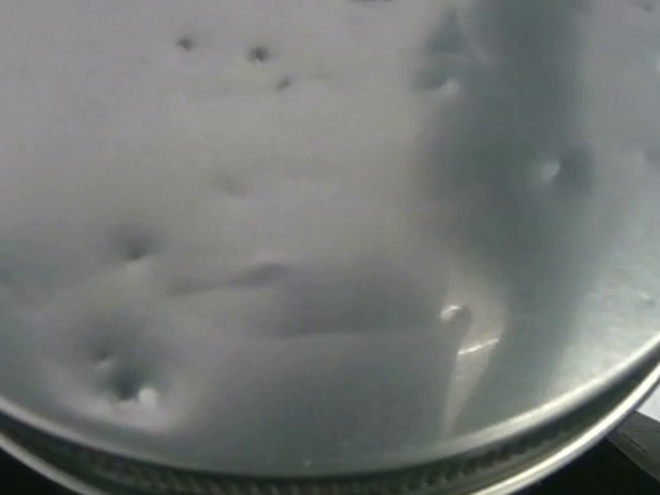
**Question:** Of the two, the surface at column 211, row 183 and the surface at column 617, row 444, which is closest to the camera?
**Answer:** The surface at column 211, row 183.

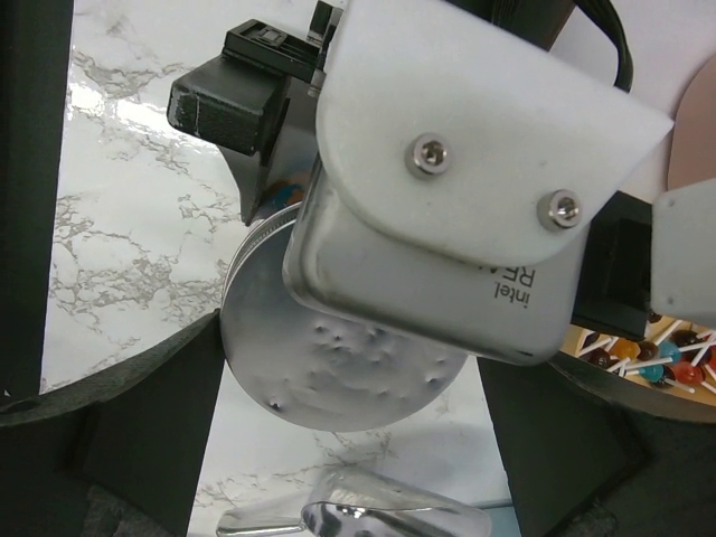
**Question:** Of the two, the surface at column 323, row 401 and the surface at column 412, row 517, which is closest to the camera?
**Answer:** The surface at column 323, row 401.

